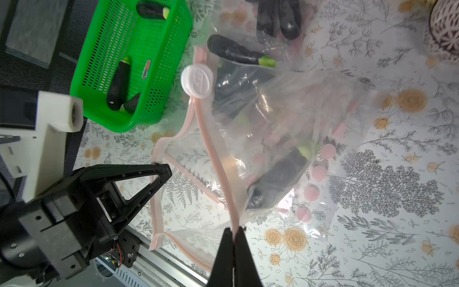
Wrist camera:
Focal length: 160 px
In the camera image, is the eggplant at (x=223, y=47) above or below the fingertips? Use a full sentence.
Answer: The eggplant at (x=223, y=47) appears above the fingertips in the camera image.
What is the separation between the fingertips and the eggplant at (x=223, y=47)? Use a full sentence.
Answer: The straight-line distance between the gripper tips and the eggplant at (x=223, y=47) is 357 millimetres.
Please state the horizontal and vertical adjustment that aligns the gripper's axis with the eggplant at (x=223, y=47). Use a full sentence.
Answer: The sideways and vertical offset from the gripper's axis to the eggplant at (x=223, y=47) is 21 millimetres left and 109 millimetres up.
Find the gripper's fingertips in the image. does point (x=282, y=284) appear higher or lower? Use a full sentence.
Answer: Point (x=282, y=284) is lower in the image.
